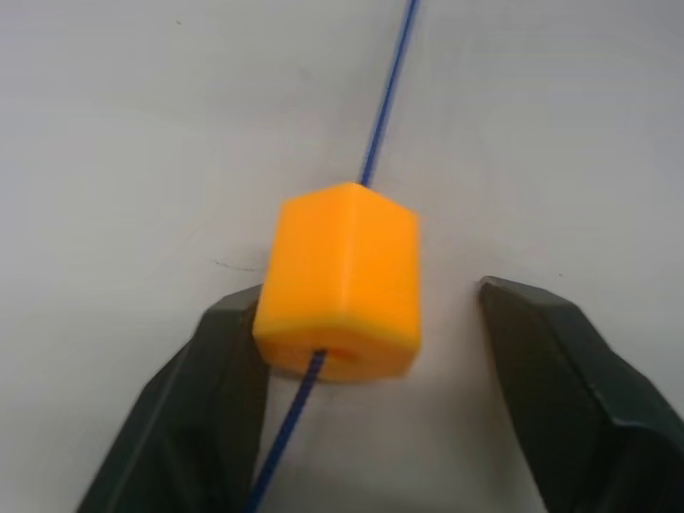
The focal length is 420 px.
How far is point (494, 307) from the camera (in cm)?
8.7
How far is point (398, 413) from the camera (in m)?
0.087
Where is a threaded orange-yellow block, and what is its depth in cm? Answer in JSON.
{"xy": [340, 285], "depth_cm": 7.2}
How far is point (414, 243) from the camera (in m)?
0.084
